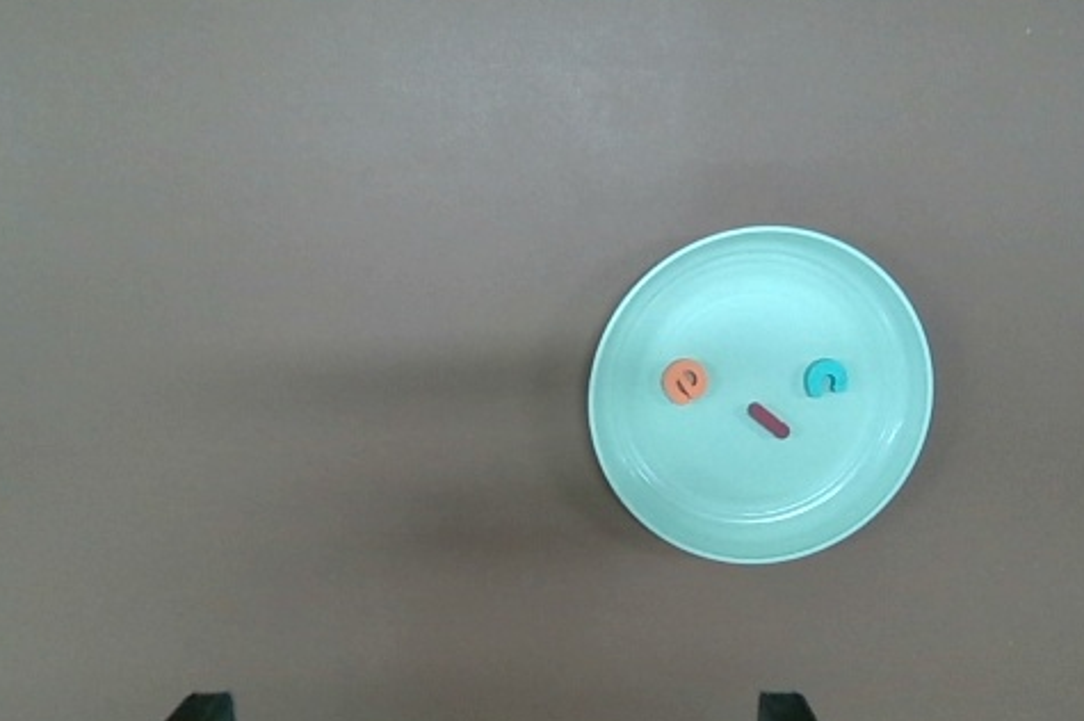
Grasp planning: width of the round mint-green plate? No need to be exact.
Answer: 20 centimeters
